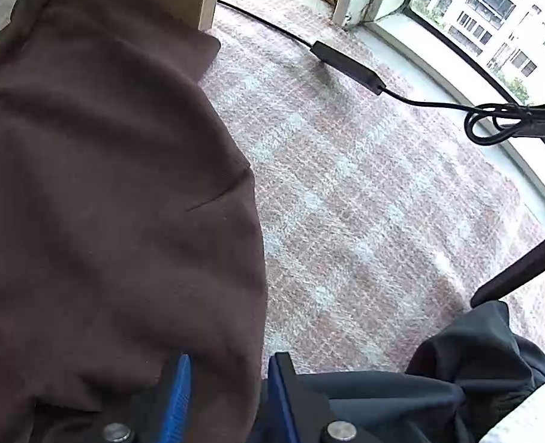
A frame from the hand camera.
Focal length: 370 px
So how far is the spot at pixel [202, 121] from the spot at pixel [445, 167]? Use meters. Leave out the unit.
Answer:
0.210
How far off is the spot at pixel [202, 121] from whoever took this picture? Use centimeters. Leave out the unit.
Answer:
25.9
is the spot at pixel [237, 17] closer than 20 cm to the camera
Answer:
Nope
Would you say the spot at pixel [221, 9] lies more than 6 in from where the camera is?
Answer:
Yep
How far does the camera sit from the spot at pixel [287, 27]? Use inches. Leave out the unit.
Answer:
13.2
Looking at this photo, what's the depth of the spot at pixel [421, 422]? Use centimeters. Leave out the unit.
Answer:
18.2
